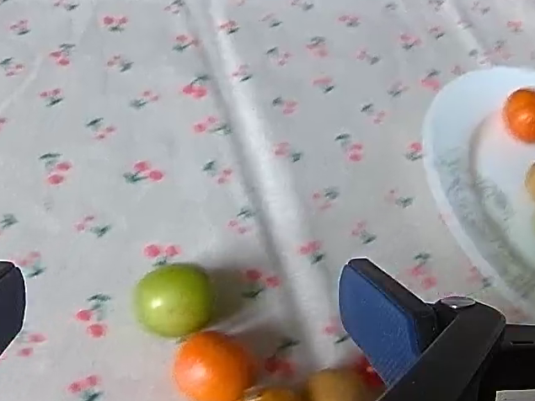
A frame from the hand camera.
The real width of the green fruit @ (x=171, y=296) is roughly 30 millimetres.
For the green fruit @ (x=171, y=296) versus the cloth @ (x=96, y=128), closer to the camera is the green fruit.
The distance from the camera to the plate is 323 millimetres.
